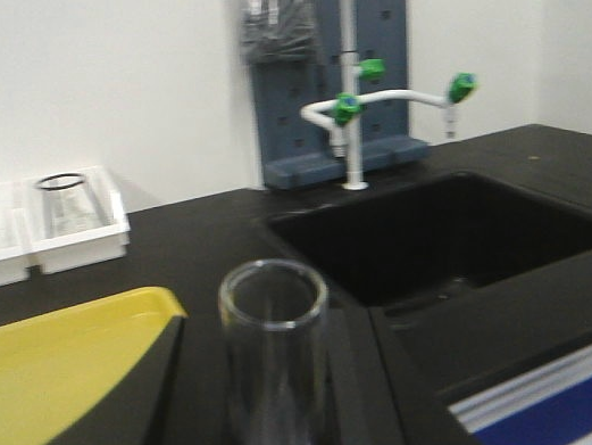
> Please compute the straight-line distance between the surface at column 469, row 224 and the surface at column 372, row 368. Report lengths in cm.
About 122.9 centimeters, straight-line.
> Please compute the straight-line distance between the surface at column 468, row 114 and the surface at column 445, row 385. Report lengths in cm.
About 106.4 centimeters, straight-line.
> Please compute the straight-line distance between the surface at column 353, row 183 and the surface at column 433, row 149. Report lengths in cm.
About 34.0 centimeters, straight-line.
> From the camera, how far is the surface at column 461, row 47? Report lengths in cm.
Estimated at 141.9 centimeters.
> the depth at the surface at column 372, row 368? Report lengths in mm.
Around 101 millimeters.
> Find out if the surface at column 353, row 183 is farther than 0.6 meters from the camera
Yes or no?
Yes.
